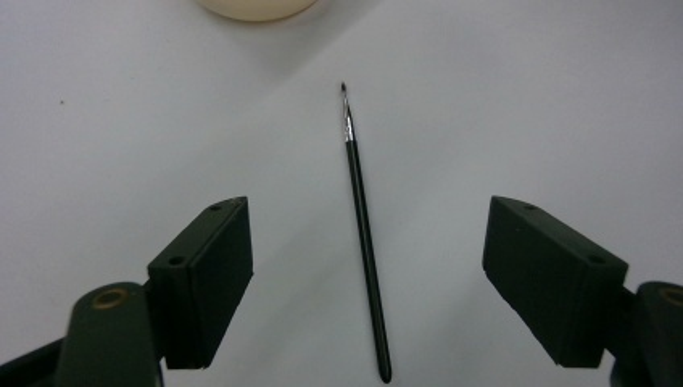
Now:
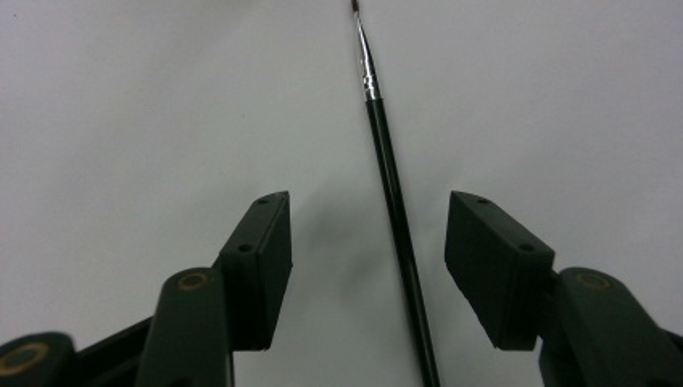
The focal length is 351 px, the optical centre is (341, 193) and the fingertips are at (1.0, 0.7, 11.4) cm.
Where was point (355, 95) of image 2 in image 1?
[339, 139]
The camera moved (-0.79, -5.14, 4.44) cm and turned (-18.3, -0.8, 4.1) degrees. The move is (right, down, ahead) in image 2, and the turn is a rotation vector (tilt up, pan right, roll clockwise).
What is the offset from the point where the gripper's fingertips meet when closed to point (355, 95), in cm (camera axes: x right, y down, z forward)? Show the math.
Same point in image 1: (339, 139)
Lens distortion: small
Corrected for the turn = (339, 139) rotated by (18.3, 0.8, -4.1) degrees = (335, 14)
Disparity in y = 14 - 95 = -81 px
Pixels from centre = 14 - 193 = -179 px
Depth = (focal length × move down - pixels from centre × move ahead) / disparity = (351 × (-5.14) - (-179) × 4.44) / (-81) = (-1804.14 - (-794.76)) / (-81) = -1009.38 / (-81) = 12.5 cm
Right of the camera = (x - centre x) × depth / focal length = (355 - 341) × 12.5 / 351 = 0.5 cm
Down from the camera = (y - centre y) × depth / focal length = (95 - 193) × 12.5 / 351 = -3.5 cm
From the fingertips = (right, down, depth) - fingertips = (0.5, -3.5, 12.5) - (1.0, 0.7, 11.4) = (-0.5, -4.2, 1.1) cm
Between the fingers? no
